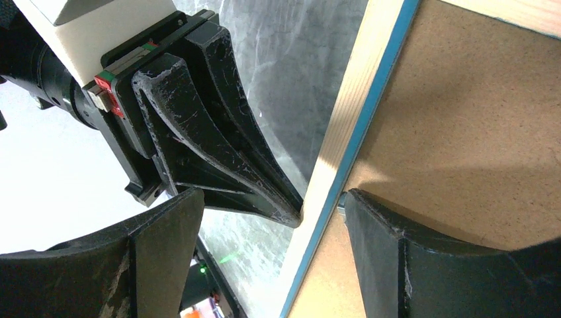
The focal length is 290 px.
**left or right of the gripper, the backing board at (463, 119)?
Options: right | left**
right

